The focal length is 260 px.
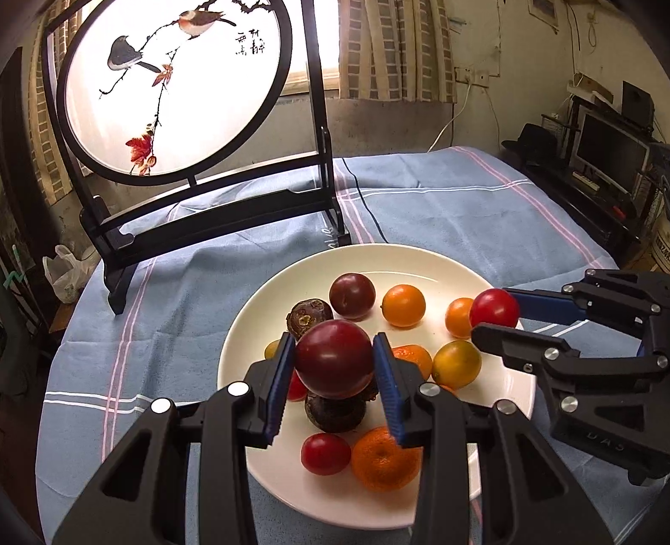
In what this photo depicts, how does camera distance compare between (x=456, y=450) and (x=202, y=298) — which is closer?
(x=456, y=450)

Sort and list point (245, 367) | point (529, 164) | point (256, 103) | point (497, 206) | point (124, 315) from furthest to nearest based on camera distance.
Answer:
point (529, 164)
point (497, 206)
point (124, 315)
point (256, 103)
point (245, 367)

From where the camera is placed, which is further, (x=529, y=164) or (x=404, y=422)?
(x=529, y=164)

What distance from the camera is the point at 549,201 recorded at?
36.9cm

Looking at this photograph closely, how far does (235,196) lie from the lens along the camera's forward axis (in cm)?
44.8

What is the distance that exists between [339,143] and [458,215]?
29.14 inches

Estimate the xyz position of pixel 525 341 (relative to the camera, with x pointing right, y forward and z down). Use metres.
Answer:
(0.089, 0.096, 0.032)

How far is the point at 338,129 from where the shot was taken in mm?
909

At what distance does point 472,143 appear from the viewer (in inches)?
37.71

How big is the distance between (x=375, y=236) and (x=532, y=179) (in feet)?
3.327

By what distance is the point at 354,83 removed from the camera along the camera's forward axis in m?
0.685

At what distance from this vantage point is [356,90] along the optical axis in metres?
0.704

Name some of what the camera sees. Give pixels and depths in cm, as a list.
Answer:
- white plate [252,336]: 21.5 cm
- dark red plum [334,358]: 10.4 cm

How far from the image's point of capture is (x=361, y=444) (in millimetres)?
133

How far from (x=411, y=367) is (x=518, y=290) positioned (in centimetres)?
9.0

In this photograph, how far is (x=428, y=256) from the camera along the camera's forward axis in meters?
0.260

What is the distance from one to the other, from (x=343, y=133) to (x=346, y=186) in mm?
622

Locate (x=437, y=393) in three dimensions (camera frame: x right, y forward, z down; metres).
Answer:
(0.033, 0.074, 0.039)
